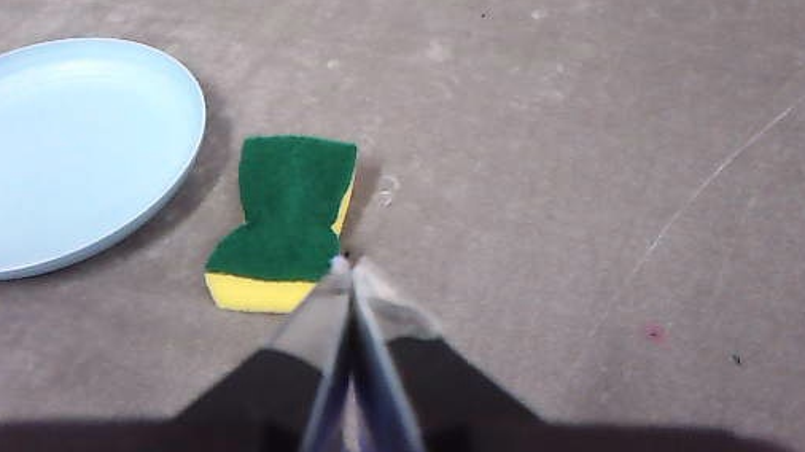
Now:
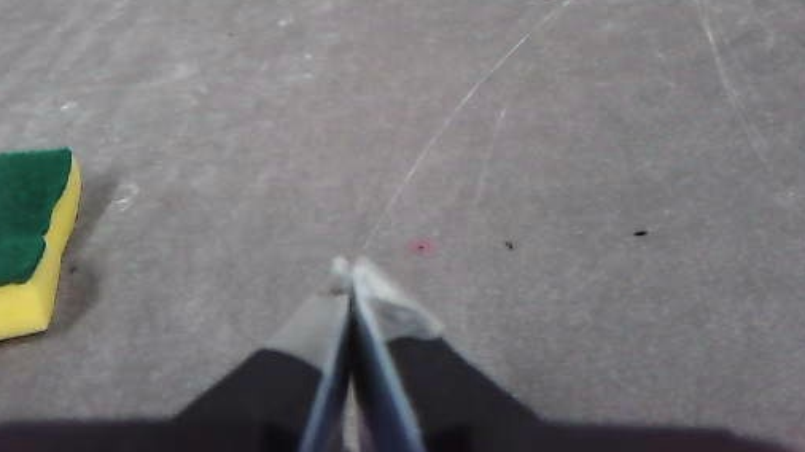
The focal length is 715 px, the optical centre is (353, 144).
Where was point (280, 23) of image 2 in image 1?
[534, 14]
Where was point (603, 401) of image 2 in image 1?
out of view
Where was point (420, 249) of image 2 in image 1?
[653, 336]
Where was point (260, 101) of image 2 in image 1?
[510, 112]
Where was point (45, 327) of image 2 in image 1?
hidden
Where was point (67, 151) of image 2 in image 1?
[353, 146]
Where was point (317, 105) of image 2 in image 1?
[566, 136]
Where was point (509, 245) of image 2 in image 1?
[738, 360]
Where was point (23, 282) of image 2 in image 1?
hidden
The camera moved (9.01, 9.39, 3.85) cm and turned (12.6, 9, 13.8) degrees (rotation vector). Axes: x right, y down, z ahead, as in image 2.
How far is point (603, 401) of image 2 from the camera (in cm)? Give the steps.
In image 1: out of view, so can't triangulate
Estimated depth: about 23.6 cm
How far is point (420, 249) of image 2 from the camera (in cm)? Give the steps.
In image 1: (653, 336)
Lens distortion: small
Without the rotation = (653, 336) rotated by (-12.6, -9, -13.8) degrees = (601, 431)
Shift in y = 431 - 249 = 182 px
Pixels from centre = 431 - 144 = 287 px
Depth = (focal length * move down - pixels from centre * move ahead) / shift = (715 * 9.39 - 287 * 3.85) / 182 = (6713.85 - 1104.95) / 182 = 5608.9 / 182 = 30.8 cm
